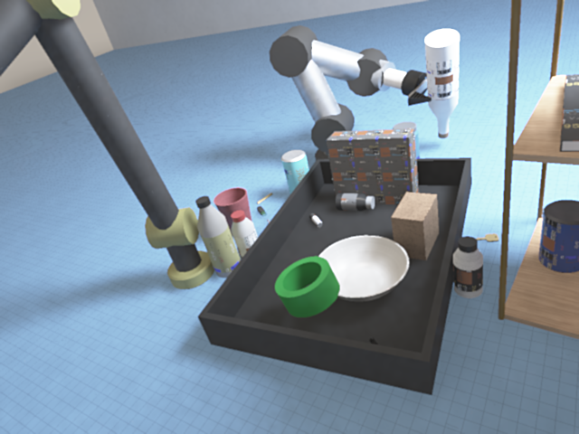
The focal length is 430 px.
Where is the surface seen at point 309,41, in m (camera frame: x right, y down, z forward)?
(0.055, -0.471, 1.151)

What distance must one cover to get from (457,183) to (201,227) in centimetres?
62.7

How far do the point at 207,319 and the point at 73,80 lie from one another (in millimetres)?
449

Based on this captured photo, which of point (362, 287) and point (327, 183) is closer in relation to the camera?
point (362, 287)

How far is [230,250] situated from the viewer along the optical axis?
941mm

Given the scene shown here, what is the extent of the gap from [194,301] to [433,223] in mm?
530

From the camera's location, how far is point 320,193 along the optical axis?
1.181 metres

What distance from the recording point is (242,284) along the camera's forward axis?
87.3 cm

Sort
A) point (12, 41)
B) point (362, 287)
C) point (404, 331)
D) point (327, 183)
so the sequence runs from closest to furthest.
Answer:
point (12, 41) → point (404, 331) → point (362, 287) → point (327, 183)

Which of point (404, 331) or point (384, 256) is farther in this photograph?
point (384, 256)

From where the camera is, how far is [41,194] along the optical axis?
1.674m

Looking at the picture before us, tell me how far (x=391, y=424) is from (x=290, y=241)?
50.0 centimetres

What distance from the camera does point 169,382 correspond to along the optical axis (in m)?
0.753

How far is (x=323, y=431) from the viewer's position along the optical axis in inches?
24.25

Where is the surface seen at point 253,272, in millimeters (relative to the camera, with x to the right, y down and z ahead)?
(-75, 118, 908)

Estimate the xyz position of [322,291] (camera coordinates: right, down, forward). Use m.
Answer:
(0.055, 0.125, 0.719)

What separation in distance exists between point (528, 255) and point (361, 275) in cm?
31.1

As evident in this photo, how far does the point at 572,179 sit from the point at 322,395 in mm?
765

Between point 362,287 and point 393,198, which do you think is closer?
point 362,287

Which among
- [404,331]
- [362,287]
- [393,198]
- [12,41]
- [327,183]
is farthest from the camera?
[327,183]

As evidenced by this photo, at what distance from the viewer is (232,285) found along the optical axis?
2.751 feet

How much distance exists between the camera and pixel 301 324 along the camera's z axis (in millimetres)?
795

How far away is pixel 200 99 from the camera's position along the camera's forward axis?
7.724 ft
